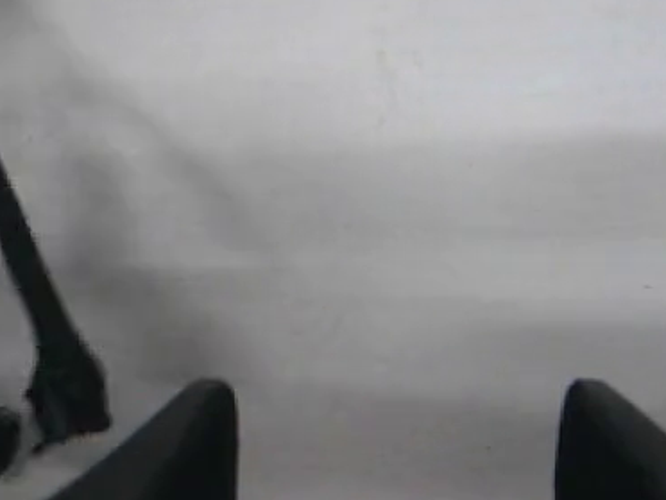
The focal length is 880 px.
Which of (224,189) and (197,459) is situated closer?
(197,459)

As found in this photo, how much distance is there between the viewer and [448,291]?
0.748 ft

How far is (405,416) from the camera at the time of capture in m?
0.236

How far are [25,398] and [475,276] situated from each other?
0.467ft

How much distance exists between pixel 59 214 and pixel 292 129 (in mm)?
76

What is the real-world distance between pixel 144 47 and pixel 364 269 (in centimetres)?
8.7

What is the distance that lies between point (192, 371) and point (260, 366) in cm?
2.1

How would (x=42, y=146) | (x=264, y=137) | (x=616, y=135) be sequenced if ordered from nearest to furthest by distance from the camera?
(x=616, y=135)
(x=264, y=137)
(x=42, y=146)

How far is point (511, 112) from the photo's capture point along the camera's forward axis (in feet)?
0.714

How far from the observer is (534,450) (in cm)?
22.6

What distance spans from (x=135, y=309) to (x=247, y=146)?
5.9cm

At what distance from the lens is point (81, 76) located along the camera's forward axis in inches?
9.97

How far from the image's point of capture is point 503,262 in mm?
223

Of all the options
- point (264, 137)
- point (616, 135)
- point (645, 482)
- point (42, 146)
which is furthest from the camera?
point (42, 146)

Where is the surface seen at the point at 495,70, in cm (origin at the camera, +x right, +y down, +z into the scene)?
(4.0, -4.5, 21.8)

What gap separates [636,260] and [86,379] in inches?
6.28

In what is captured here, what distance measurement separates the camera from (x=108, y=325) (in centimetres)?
26.1

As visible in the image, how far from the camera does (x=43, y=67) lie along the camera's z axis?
257 millimetres

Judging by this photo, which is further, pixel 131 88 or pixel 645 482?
pixel 131 88

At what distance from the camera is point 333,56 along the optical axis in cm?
23.0

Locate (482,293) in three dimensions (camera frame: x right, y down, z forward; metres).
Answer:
(0.038, 0.011, 0.225)

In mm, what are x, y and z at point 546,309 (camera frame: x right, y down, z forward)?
(54, 15, 221)

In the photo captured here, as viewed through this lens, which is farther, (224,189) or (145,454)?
(224,189)
